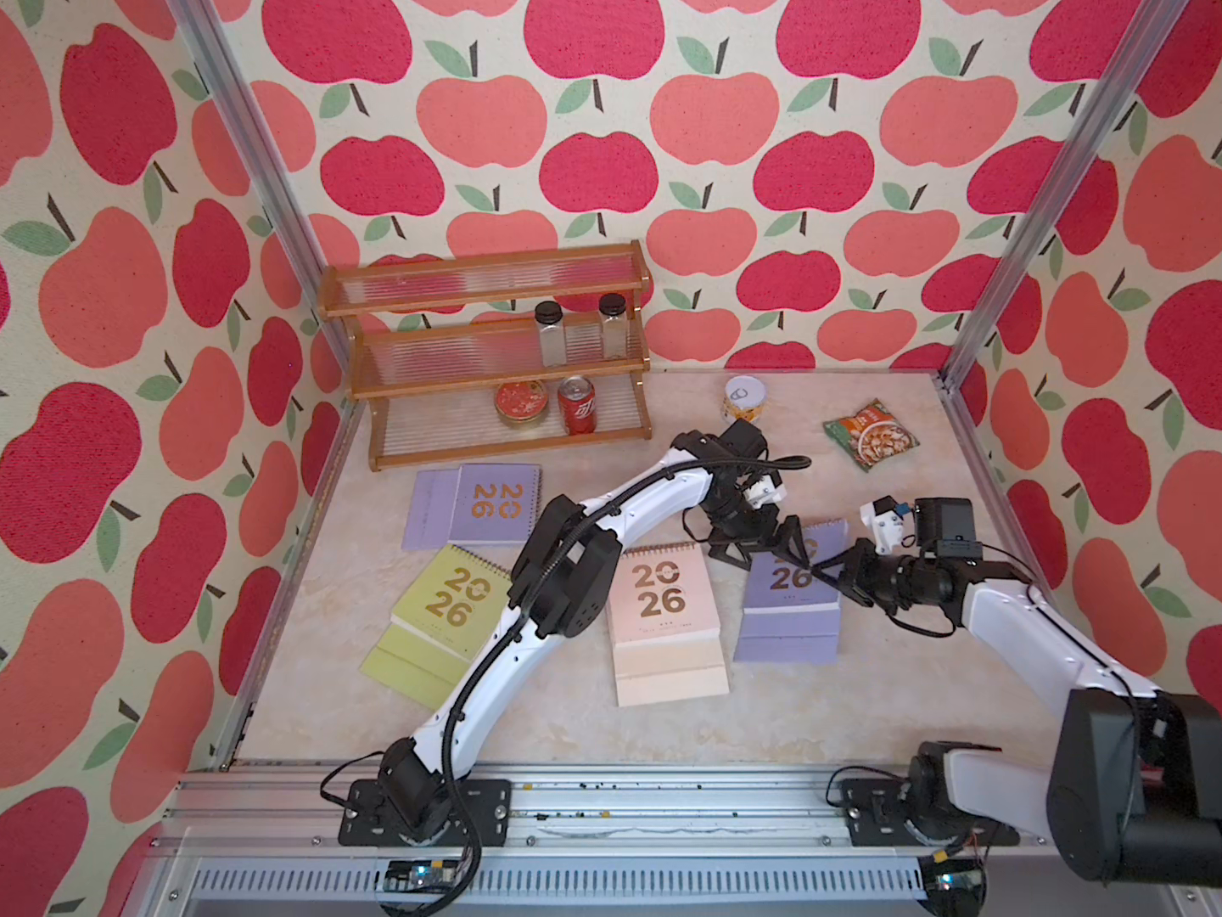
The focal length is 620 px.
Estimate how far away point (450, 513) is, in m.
1.009
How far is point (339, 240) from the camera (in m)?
1.037
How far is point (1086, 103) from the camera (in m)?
0.874
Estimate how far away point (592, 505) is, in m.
0.654
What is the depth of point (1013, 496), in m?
1.095
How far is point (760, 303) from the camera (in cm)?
115.6
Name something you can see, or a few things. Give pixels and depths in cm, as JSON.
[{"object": "flat red tin can", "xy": [518, 403], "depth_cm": 111.6}, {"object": "red soda can", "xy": [579, 396], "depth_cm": 104.0}, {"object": "wooden tiered shelf rack", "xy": [480, 352], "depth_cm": 117.9}, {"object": "green orange snack packet", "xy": [878, 436], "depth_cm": 109.4}]
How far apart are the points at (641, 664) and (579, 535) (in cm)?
34.6
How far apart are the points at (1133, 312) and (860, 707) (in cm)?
63.7
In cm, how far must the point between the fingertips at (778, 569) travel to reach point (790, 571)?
2.8
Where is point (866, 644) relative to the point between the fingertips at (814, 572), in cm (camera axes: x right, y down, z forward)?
7.9, 10.7, 1.5
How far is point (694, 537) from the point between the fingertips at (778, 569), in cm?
16.6
